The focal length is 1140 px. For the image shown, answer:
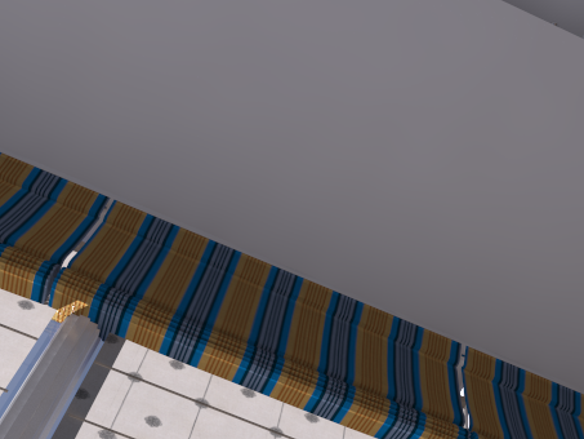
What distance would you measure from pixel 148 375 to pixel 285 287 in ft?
2.97

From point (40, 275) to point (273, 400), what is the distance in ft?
2.92

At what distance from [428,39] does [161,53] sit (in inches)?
41.0

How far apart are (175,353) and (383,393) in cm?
76

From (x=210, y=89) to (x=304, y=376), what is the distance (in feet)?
4.28

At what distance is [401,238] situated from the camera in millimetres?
4697

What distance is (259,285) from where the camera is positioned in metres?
4.58

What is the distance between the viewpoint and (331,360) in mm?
4169

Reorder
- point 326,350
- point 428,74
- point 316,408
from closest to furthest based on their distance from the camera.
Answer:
point 316,408
point 326,350
point 428,74

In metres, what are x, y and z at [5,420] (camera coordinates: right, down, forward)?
(-0.83, 0.58, 3.36)

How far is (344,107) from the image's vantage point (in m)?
4.62

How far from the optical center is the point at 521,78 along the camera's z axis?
457cm

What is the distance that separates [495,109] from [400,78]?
1.32 feet

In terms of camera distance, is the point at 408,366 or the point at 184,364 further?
the point at 408,366

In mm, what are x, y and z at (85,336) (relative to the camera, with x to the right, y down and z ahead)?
(-687, 393, 3883)

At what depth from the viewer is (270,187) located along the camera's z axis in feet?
15.3

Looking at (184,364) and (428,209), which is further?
(428,209)

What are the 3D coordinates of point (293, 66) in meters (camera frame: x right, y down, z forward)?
(0.01, -0.60, 4.59)

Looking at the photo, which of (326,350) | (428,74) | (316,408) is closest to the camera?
(316,408)

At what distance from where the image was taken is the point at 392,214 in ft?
15.4

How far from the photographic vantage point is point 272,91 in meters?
4.61

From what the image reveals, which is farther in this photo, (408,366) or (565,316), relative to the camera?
(565,316)

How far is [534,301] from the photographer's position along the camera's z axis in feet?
15.5
